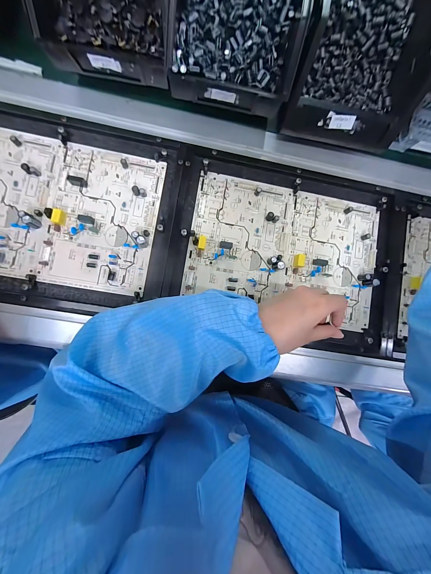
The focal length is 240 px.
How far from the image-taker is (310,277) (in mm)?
359

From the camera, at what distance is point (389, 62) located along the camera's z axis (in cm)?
32.3

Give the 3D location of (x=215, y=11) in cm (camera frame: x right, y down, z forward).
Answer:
(0.0, -33.2, 28.4)

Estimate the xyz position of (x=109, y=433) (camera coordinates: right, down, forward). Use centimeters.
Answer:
(-10.0, 13.9, 22.4)

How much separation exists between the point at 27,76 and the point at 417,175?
597mm

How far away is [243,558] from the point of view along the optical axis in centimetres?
16.2

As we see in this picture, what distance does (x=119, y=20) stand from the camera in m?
0.30

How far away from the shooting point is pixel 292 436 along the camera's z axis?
25.5cm

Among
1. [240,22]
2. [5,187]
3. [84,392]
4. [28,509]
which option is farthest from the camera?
[5,187]

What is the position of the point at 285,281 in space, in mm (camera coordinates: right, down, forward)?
(105, -9, 354)

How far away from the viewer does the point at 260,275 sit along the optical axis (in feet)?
1.15

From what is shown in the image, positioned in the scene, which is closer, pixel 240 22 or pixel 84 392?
pixel 84 392

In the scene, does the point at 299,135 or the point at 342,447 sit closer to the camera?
the point at 342,447

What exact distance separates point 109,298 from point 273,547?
0.30 metres

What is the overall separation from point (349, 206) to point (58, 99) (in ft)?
1.46

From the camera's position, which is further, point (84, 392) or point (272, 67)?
point (272, 67)

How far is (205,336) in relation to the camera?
0.22 metres

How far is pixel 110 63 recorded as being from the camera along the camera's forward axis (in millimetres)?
285

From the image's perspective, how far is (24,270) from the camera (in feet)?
1.04

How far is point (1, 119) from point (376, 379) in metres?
0.64

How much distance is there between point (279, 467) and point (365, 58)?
1.734 feet

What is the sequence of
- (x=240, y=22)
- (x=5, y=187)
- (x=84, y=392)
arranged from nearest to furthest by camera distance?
(x=84, y=392), (x=240, y=22), (x=5, y=187)

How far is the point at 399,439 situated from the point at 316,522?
0.513 ft
